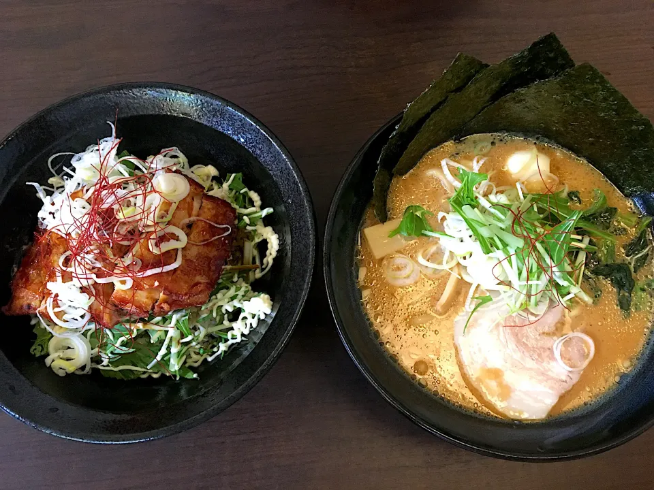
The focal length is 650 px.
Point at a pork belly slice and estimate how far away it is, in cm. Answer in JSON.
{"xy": [193, 260], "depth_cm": 34.5}
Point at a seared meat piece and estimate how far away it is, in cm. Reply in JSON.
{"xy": [148, 287], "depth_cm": 33.6}
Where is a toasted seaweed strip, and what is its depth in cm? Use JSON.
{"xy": [486, 94], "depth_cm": 37.5}
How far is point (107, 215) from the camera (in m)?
0.350
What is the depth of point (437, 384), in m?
0.377
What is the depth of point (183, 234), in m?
0.343
